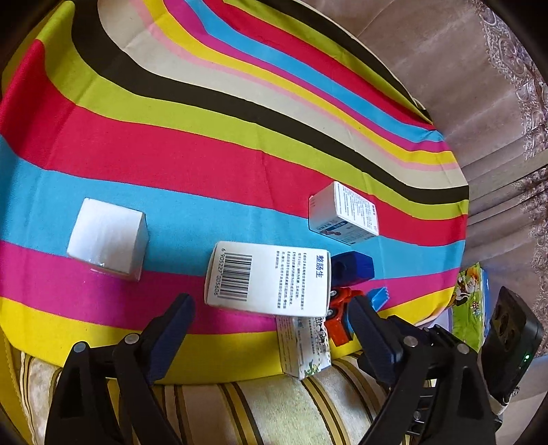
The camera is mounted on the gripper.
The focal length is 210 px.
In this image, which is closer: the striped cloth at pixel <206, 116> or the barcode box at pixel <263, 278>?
The barcode box.

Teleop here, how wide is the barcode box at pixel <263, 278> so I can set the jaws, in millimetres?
39 millimetres.

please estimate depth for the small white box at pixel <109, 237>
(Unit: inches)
3.3 inches.

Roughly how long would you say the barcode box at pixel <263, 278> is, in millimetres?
70 millimetres.

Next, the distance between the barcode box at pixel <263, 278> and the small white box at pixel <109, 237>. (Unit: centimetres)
8.6 centimetres.

